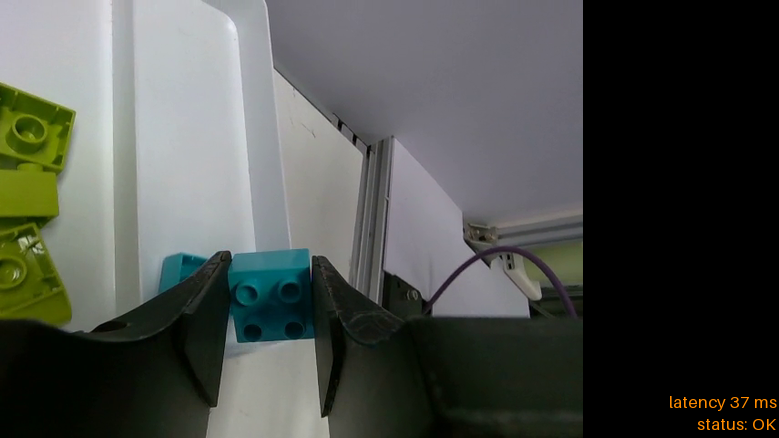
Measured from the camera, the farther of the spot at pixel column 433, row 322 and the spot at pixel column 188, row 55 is the spot at pixel column 188, row 55.
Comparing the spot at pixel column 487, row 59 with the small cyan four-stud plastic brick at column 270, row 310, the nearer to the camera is the small cyan four-stud plastic brick at column 270, row 310.
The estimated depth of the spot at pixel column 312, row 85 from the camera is 39.1 centimeters.
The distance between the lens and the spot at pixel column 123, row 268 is 19.2 centimeters.
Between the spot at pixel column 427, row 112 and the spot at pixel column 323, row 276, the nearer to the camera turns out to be the spot at pixel column 323, row 276.
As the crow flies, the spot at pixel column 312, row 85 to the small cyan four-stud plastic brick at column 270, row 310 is 31.5 centimeters.
